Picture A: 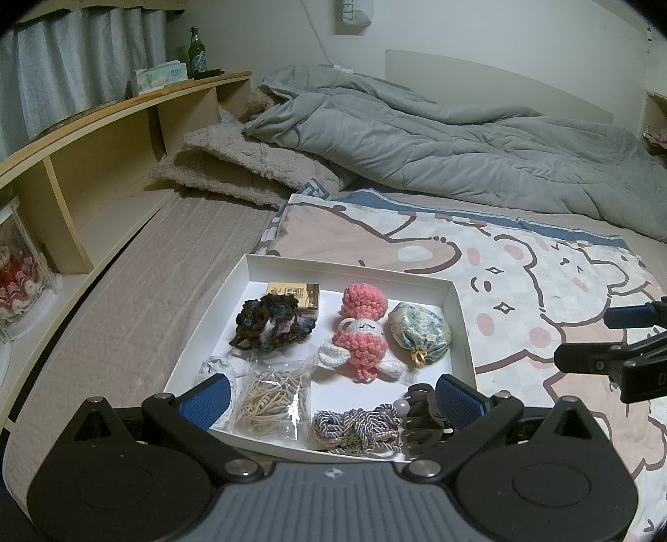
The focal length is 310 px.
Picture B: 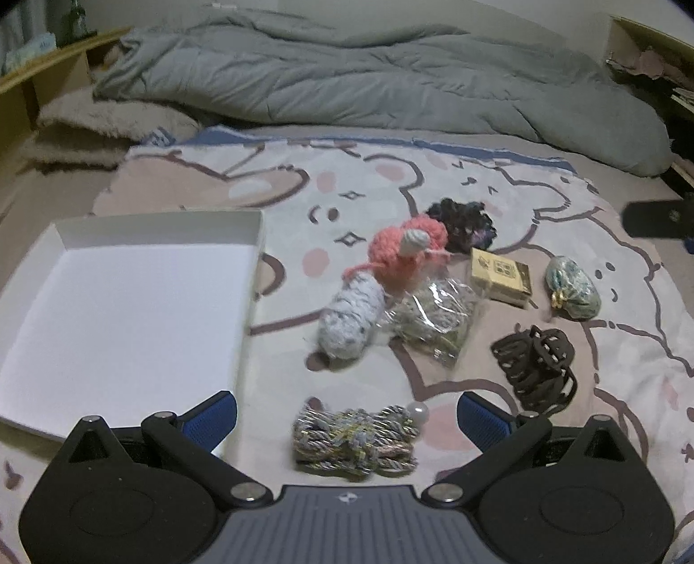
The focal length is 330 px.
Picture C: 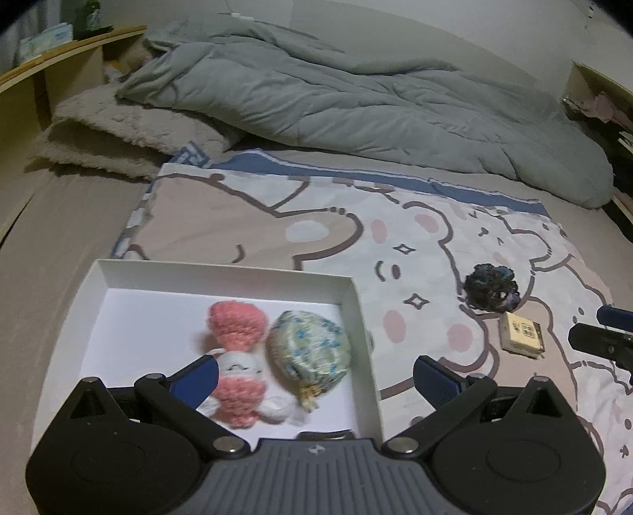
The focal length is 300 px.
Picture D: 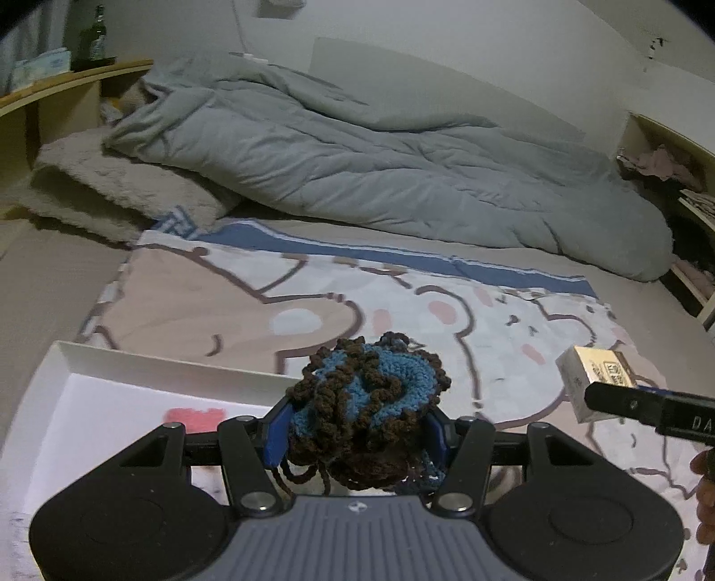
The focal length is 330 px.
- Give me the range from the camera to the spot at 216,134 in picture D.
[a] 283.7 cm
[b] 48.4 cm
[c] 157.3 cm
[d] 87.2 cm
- b
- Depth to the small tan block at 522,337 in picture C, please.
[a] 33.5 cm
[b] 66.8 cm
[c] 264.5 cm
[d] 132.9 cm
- a
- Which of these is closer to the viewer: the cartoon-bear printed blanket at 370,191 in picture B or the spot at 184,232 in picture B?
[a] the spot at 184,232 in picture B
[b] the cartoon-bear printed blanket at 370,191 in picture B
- a
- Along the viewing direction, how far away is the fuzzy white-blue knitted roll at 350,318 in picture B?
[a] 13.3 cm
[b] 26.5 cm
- b
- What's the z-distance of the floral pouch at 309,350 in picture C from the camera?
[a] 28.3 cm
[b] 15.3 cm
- a
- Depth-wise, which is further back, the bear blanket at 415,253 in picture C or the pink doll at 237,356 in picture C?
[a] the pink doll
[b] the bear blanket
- b
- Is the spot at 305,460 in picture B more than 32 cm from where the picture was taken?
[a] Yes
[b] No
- b
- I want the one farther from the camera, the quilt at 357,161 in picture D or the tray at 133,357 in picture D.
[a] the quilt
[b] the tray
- a
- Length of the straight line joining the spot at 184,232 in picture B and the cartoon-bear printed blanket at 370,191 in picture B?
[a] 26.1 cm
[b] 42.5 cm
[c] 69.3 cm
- a
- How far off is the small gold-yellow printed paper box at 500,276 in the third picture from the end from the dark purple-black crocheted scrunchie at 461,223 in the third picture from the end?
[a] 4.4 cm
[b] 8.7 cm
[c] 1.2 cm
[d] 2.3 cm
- b
